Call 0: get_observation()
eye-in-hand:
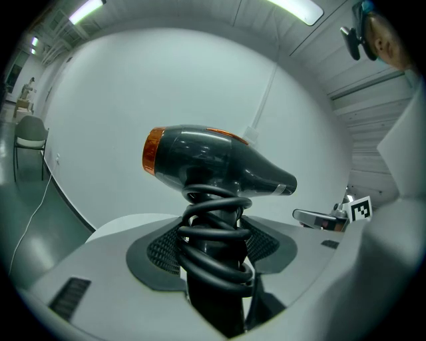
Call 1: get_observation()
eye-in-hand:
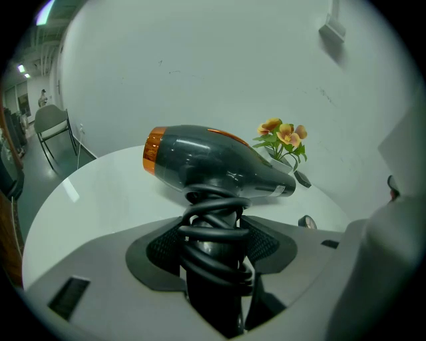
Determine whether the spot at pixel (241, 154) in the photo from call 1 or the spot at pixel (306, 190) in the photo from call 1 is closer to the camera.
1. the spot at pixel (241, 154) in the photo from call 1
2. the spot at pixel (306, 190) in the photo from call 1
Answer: 1
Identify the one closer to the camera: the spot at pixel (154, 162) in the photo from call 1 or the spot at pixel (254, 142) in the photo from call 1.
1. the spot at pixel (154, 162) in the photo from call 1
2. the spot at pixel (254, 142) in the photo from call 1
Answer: 1
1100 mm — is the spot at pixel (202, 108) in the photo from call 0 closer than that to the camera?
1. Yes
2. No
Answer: 1
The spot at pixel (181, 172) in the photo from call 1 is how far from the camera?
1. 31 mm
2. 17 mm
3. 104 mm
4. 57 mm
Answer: 3
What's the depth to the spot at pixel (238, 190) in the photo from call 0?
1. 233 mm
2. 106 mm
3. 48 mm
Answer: 2
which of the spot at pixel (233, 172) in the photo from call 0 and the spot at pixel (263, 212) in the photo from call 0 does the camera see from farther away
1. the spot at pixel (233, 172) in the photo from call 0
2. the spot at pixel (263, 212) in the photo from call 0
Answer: 2
